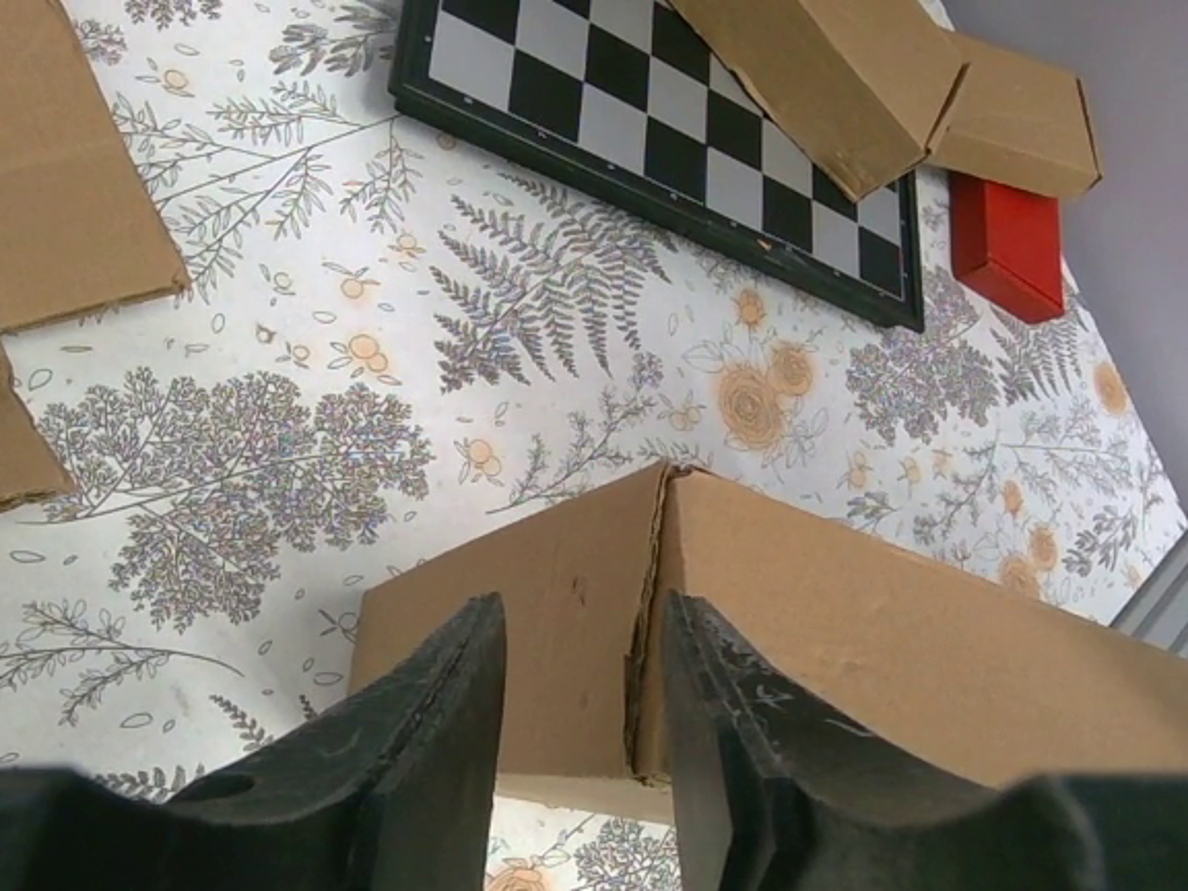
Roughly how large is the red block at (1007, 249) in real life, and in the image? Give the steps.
True size: about 8.1 cm
Opposite edges: (1007, 186), (1007, 310)
Size in pixels = 310 - 186 = 124 px
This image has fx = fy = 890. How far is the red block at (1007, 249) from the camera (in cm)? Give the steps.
Distance = focal length * true size / size in pixels = 890 * 8.1 / 124 = 58.1 cm
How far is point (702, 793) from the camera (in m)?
0.093
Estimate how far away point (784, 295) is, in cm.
47.6
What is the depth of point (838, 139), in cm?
46.6
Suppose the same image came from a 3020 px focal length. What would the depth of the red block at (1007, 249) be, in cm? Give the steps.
Distance = focal length * true size / size in pixels = 3020 * 8.1 / 124 = 197.3 cm
